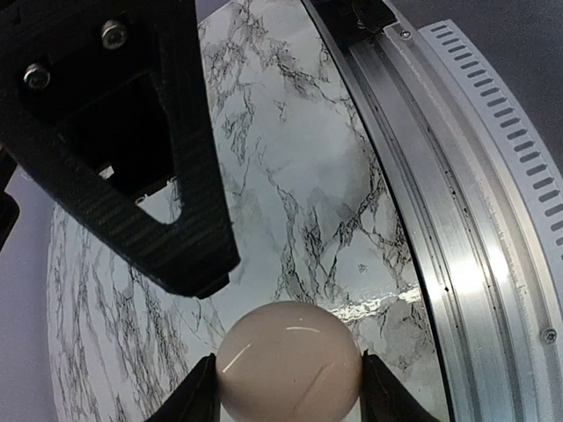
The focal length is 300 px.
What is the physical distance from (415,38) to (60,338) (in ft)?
2.35

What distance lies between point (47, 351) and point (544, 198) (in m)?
0.83

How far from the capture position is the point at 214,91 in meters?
0.34

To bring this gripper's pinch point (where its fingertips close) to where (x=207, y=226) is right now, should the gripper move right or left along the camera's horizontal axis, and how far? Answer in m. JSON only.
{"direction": "left", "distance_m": 0.017}

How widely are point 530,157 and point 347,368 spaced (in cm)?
19.8

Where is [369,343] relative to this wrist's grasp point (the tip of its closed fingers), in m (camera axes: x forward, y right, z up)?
(0.095, 0.056, -0.034)

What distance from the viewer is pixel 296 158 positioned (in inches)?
10.00

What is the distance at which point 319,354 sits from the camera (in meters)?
0.08

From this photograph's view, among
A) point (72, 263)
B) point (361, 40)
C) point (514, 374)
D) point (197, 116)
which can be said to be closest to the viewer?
point (197, 116)

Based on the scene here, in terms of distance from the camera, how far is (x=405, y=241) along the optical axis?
0.635 ft

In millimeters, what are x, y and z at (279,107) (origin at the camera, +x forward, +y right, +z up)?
(279, -8, 108)

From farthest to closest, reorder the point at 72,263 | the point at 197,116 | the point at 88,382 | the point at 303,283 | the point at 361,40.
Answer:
the point at 72,263, the point at 88,382, the point at 361,40, the point at 303,283, the point at 197,116

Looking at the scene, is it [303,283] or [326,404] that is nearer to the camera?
[326,404]

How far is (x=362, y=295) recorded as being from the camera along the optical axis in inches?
7.83

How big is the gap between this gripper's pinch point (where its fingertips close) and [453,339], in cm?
13.1

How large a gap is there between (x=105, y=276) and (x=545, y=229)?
495mm

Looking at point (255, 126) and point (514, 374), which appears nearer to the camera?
point (514, 374)

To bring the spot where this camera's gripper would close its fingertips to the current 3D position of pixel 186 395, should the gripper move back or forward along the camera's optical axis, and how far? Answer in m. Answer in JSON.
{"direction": "back", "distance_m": 0.026}

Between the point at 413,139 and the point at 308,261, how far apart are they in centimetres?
12.5

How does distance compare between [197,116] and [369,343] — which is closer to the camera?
[197,116]

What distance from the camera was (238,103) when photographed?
0.31m

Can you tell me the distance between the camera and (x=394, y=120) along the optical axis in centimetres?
22.1

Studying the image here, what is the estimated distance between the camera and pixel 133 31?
57mm

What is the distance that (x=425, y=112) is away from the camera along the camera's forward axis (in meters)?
0.21

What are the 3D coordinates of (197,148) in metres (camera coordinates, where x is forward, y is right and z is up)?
(0.060, -0.019, 0.015)

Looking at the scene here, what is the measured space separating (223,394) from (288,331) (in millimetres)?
31

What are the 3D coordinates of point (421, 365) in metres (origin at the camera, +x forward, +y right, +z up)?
(0.166, 0.089, -0.098)
